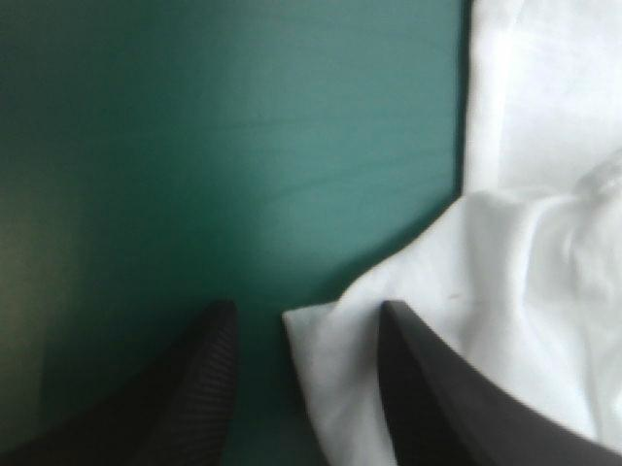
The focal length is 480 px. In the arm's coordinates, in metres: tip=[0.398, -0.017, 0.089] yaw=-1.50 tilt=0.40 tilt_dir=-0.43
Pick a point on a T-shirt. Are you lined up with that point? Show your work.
T-shirt: pixel (505, 291)
Where the gripper would land: (310, 331)
Error right in the image ~ 0.056 m
Error up in the image ~ 0.006 m
Image right, in the arm's axes = (cos(yaw), sin(yaw)) = (cos(-1.50), sin(-1.50)) = (0.071, -0.997)
Image up, in the arm's axes = (-sin(yaw), cos(yaw)) = (0.997, 0.071)
Move = error right * image right + error up * image up = 0.056 * (0.071, -0.997) + 0.006 * (0.997, 0.071) = (0.010, -0.055) m
Target = tip + move = (0.398, -0.017) + (0.010, -0.055) = (0.408, -0.072) m
Distance to move = sqrt(0.010**2 + (-0.055)**2) = 0.056 m
Lined up (within 0.02 m)? 0.056 >= 0.02, so no
